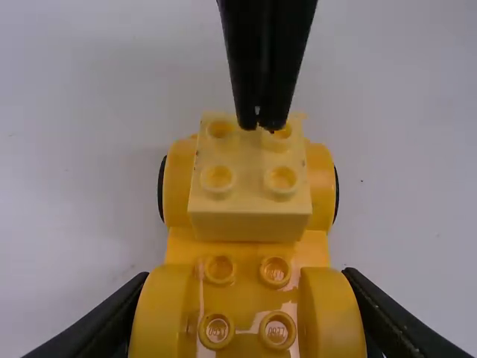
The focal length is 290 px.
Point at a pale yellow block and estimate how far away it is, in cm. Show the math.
Location: (249, 219)
Endpoints: (191, 176), (308, 180)
Apparent size = sqrt((308 - 191)^2 + (180 - 176)^2) = 117 px
Real size ≈ 3.3 cm
Depth = focal length * real size / apparent size = 290 * 3.3 / 117 = 8.2 cm
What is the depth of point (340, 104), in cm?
16.0
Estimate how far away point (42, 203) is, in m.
0.116
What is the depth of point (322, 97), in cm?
16.1
